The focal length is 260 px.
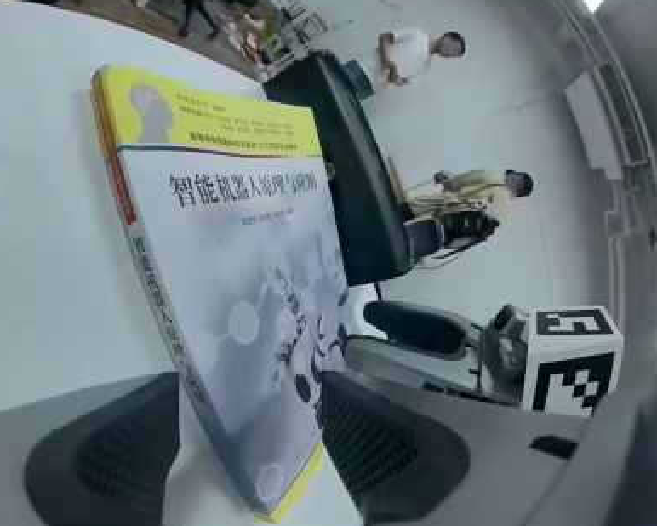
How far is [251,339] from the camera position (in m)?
0.13

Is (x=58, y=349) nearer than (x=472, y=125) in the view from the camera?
Yes

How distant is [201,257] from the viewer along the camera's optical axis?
0.364 ft

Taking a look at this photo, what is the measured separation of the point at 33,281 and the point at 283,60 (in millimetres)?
3165

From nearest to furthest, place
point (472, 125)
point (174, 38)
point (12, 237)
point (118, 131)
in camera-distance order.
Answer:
point (12, 237)
point (118, 131)
point (174, 38)
point (472, 125)

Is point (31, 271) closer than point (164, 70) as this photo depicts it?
Yes

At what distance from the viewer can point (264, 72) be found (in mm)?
1974

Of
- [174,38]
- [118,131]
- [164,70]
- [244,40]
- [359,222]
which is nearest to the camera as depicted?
[118,131]

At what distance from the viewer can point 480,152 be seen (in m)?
2.73

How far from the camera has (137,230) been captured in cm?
8.5

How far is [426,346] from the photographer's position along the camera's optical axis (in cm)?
25.4

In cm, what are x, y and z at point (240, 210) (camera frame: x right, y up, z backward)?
(-5.0, 3.1, -14.3)

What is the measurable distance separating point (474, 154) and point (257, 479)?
340.9 cm

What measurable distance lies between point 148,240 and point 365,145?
0.891ft

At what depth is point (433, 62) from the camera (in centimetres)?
258.3

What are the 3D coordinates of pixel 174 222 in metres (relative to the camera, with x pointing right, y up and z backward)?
(-0.067, 0.018, -0.099)

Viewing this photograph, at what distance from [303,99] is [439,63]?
3.43 m

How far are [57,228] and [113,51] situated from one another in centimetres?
11.7

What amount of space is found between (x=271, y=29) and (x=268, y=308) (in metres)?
3.13

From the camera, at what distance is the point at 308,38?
2.45m

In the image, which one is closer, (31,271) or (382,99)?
(31,271)

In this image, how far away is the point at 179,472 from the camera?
0.09 meters

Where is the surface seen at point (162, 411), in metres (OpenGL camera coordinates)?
(-0.051, -0.051, -0.067)
